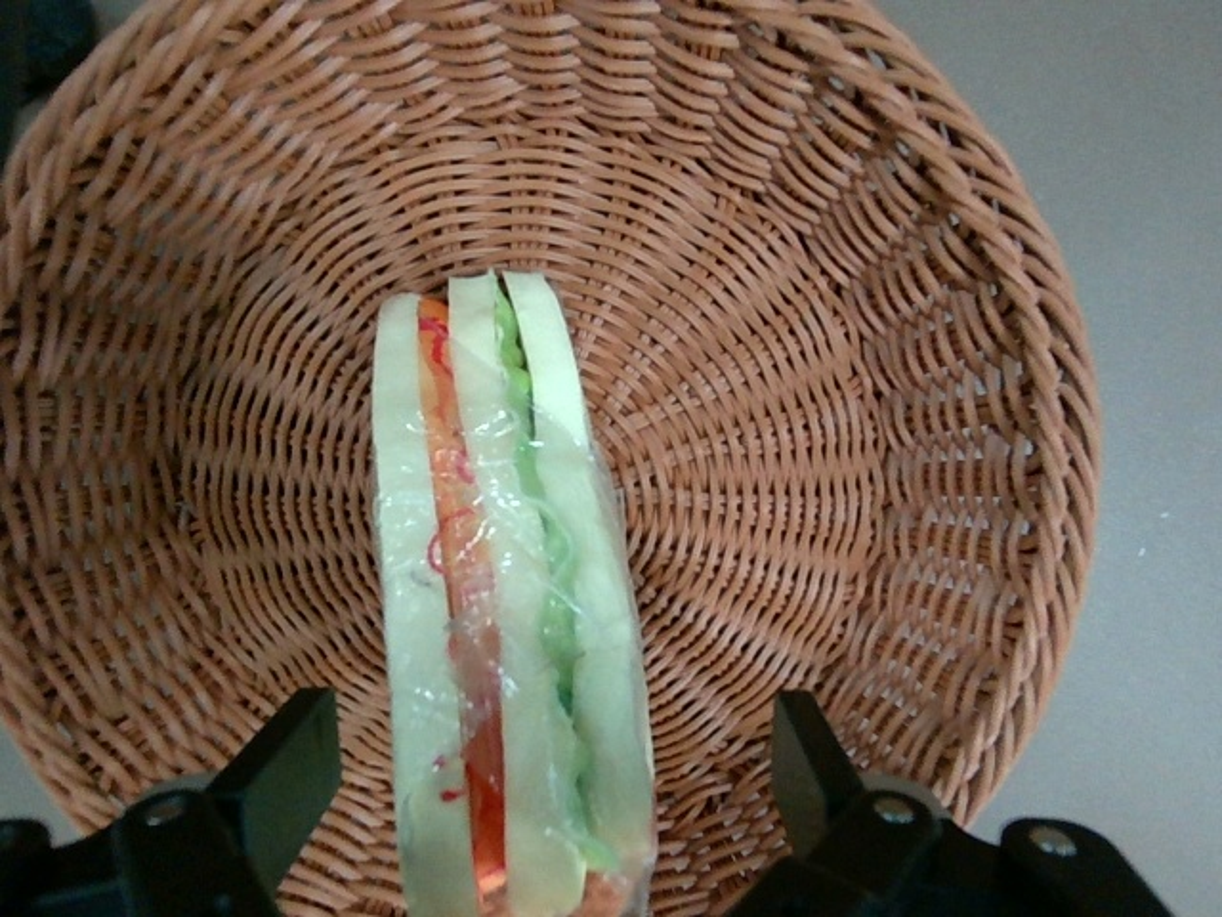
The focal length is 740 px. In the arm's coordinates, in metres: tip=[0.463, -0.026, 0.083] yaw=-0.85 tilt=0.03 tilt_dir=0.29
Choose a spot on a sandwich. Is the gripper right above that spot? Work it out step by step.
Sandwich: pixel (506, 633)
Where the gripper would land: (561, 705)
Gap right in the image ≈ -0.009 m
Gap up in the image ≈ 0.024 m
Image right, in the arm's axes = (cos(yaw), sin(yaw)) = (cos(-0.85), sin(-0.85)) = (0.660, -0.751)
Image up, in the arm's axes = (-sin(yaw), cos(yaw)) = (0.751, 0.660)
Move = gap right × image right + gap up × image up = -0.009 × (0.660, -0.751) + 0.024 × (0.751, 0.660) = (0.012, 0.023) m
Goal = tip + move = (0.463, -0.026) + (0.012, 0.023) = (0.475, -0.003) m
Length of the move = √(0.012² + 0.023²) = 0.026 m
Lined up (within 0.02 m)? 0.026 ≥ 0.02, so no
